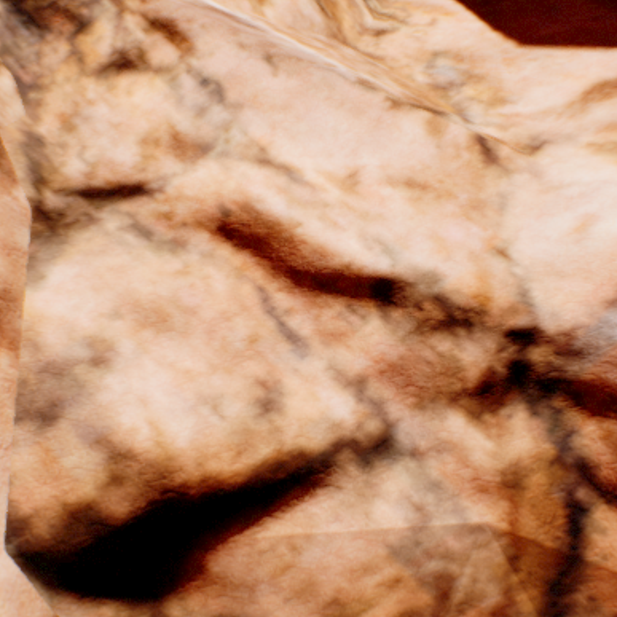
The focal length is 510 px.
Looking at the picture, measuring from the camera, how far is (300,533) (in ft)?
10.2

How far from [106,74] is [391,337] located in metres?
3.78

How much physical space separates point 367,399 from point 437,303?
2.95 feet

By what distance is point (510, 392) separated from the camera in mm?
3412

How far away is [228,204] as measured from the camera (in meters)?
4.44

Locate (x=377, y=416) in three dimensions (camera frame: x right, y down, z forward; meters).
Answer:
(0.49, 0.76, 3.53)

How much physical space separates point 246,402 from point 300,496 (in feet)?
2.44

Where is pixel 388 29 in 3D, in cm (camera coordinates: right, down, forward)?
(100, -342, 619)

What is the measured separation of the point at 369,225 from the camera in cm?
414

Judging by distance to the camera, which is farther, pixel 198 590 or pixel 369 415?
pixel 369 415

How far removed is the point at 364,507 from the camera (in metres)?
3.19

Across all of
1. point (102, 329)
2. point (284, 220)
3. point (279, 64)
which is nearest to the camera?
point (102, 329)

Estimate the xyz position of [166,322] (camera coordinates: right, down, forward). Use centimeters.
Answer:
(-104, 11, 393)

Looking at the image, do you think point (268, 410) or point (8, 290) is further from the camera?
point (8, 290)

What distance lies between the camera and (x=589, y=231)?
3609 mm

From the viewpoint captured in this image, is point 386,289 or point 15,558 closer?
point 15,558

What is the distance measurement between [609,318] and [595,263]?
445mm

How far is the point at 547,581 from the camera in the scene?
307cm

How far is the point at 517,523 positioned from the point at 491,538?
0.64 feet

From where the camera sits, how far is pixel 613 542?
114 inches

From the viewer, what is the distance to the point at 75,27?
17.4ft

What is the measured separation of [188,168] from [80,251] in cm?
116

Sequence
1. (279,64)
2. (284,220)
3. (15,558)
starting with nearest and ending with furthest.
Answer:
(15,558) < (284,220) < (279,64)
